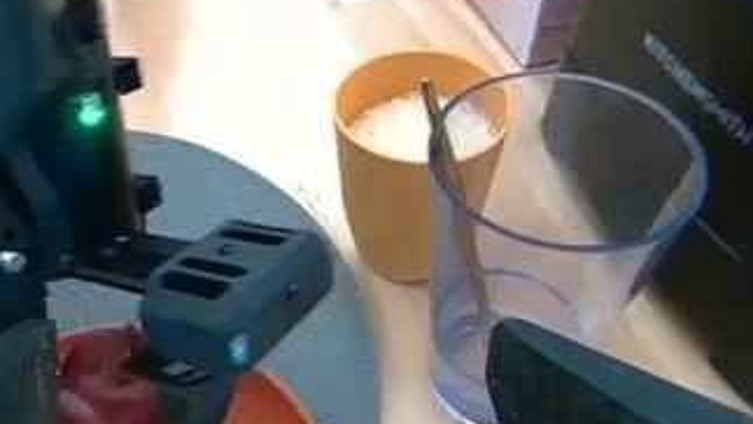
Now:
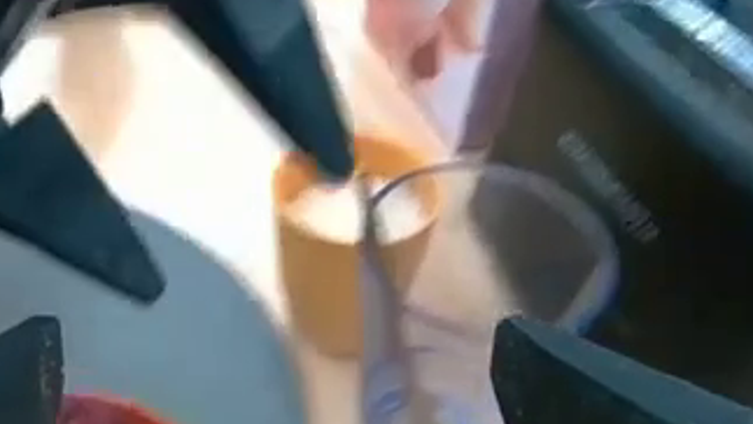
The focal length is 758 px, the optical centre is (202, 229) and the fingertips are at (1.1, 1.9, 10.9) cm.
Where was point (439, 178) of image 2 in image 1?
[510, 89]
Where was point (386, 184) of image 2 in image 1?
[451, 100]
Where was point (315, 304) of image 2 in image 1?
[381, 226]
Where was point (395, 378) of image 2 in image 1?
[467, 302]
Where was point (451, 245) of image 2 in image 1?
[522, 162]
